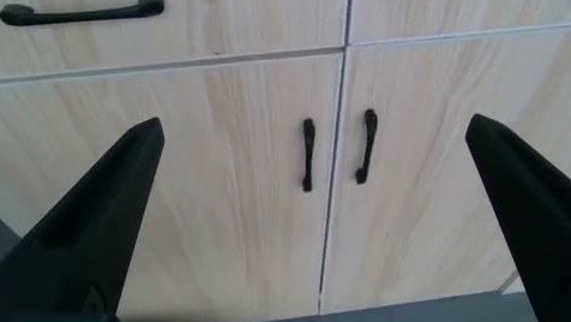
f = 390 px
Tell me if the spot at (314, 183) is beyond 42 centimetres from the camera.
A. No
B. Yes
B.
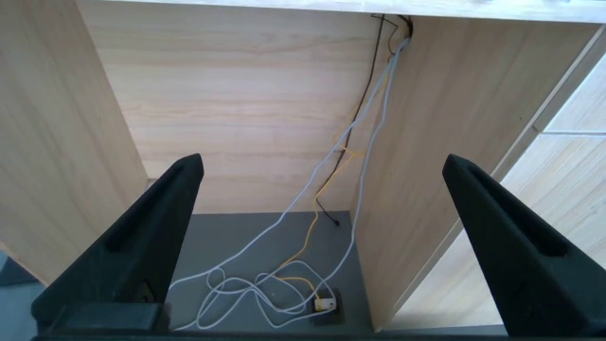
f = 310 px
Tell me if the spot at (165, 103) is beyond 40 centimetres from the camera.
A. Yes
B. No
A.
